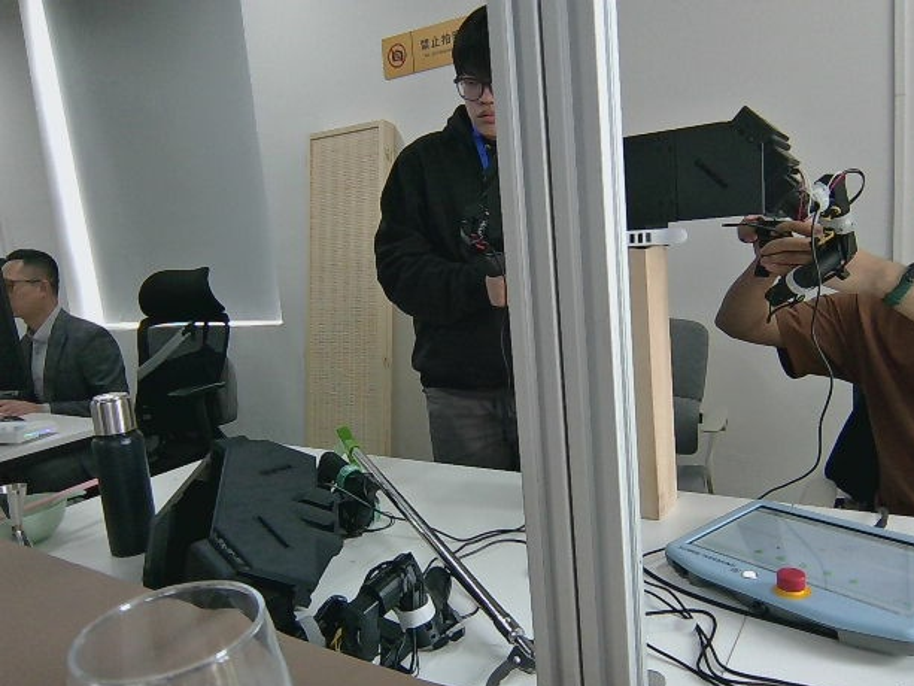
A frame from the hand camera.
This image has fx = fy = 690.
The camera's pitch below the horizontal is 8 degrees.
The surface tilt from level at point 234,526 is 34 degrees.
